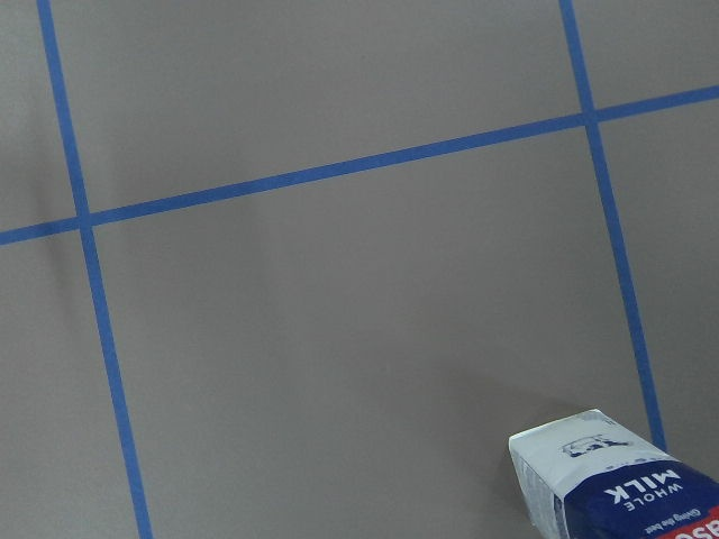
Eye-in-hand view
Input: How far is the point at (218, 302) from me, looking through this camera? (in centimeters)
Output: 40.6 centimeters
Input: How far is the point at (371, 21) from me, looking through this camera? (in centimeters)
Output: 41.0 centimeters
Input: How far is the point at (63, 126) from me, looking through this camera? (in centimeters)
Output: 40.9 centimeters
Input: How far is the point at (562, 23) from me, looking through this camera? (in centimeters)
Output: 41.0 centimeters
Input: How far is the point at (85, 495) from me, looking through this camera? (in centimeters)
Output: 40.3 centimeters
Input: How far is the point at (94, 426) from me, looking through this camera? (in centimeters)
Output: 40.4 centimeters
